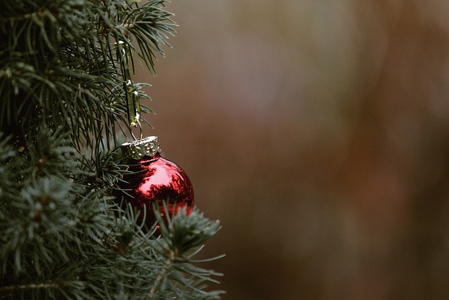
Query: Is the ornament hanging loop @ (130,88) bigger than the ornament metal cap @ (141,147), or the other way around?
Result: The ornament hanging loop comes out bigger.
Query: Find the distance between the ornament metal cap @ (141,147) and the camera. A rough figure will do.
Result: Around 37 cm.
Query: Measure the width of the red christmas ornament from the image. A rough figure will do.
Result: 4 cm wide.
Query: Distance between the ornament metal cap @ (141,147) and the ornament hanging loop @ (130,88) please
A rough figure will do.
Result: The distance is about 3 cm.
